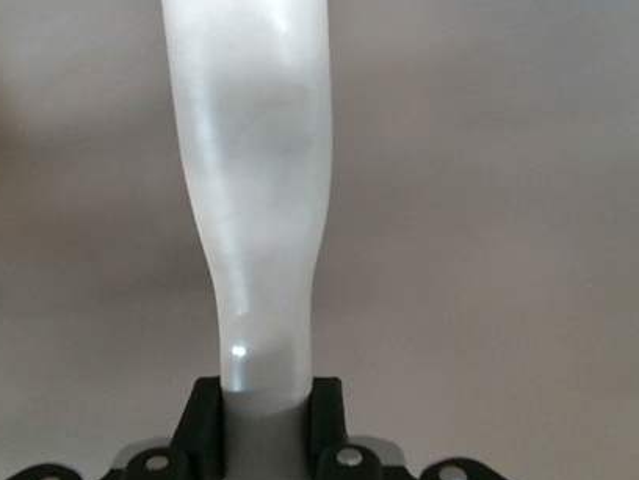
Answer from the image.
### Distance from camera to the brush handle at (x=241, y=123): does it exceed 8 cm? Write 1 for yes and 0 for no.
1

### How far is the spot at (x=249, y=378) away from the brush handle at (x=241, y=123)?
6.4 cm

### Is the spot at (x=287, y=94) or the spot at (x=445, y=223) the nearer one?
the spot at (x=287, y=94)

### Looking at this photo, what's the depth of the spot at (x=198, y=429)?
13.5 cm

### Report the depth value at the spot at (x=467, y=319).
30.8 cm

### Which is farther away in this picture, the spot at (x=249, y=378) or the spot at (x=393, y=258)?
the spot at (x=393, y=258)

